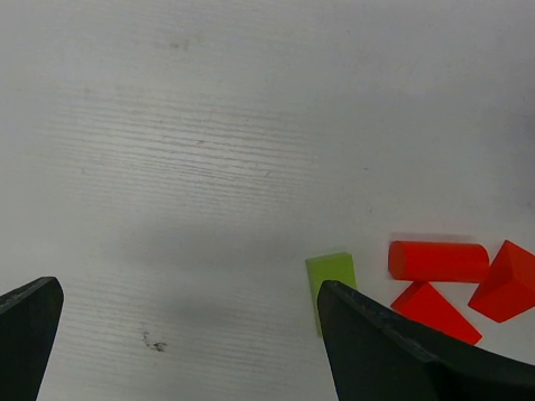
### Suppose someone rolled the red cylinder near (415,260) directly at the red block near (513,288). Would it head toward the left or right of the photo?
right

### If a laser pointer's dot moved from the lime-green block near (335,266) to the red block near (513,288) on a screen displaying this picture, would it travel right or left?
right

### If I poke the red cylinder near (415,260) on its right side, will it slide toward the centre of the photo?
yes

